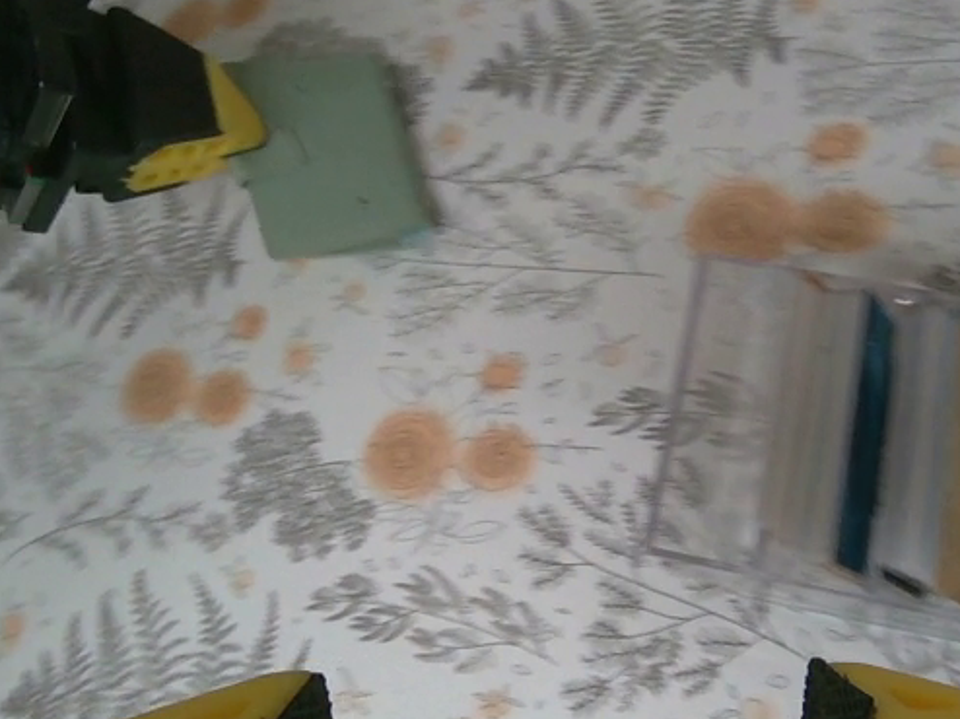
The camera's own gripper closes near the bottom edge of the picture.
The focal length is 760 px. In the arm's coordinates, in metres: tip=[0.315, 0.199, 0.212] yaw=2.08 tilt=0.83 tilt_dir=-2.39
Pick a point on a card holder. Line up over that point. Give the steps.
Card holder: pixel (331, 152)
Going straight down, the gripper lands at: (703, 695)
Error right in the picture ≈ -0.146 m
Error up in the picture ≈ 0.236 m
Picture right, in the arm's axes = (cos(yaw), sin(yaw)) = (cos(2.08), sin(2.08)) = (-0.487, 0.873)
Picture up, in the arm's axes = (-sin(yaw), cos(yaw)) = (-0.873, -0.487)
Move = error right × picture right + error up × picture up = -0.146 × (-0.487, 0.873) + 0.236 × (-0.873, -0.487) = (-0.135, -0.242) m
Goal = tip + move = (0.315, 0.199) + (-0.135, -0.242) = (0.180, -0.043) m
Length of the move = √((-0.135)² + (-0.242)²) = 0.277 m
Already lined up (within 0.02 m)? 0.277 ≥ 0.02, so no
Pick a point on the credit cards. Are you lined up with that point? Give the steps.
Credit cards: pixel (875, 444)
Going straight down, the gripper lands at: (703, 695)
Error right in the picture ≈ 0.062 m
Error up in the picture ≈ 0.070 m
Picture right, in the arm's axes = (cos(yaw), sin(yaw)) = (cos(2.08), sin(2.08)) = (-0.487, 0.873)
Picture up, in the arm's axes = (-sin(yaw), cos(yaw)) = (-0.873, -0.487)
Move = error right × picture right + error up × picture up = 0.062 × (-0.487, 0.873) + 0.070 × (-0.873, -0.487) = (-0.091, 0.020) m
Goal = tip + move = (0.315, 0.199) + (-0.091, 0.020) = (0.224, 0.219) m
Length of the move = √((-0.091)² + 0.020²) = 0.093 m
Lined up (within 0.02 m)? 0.093 ≥ 0.02, so no
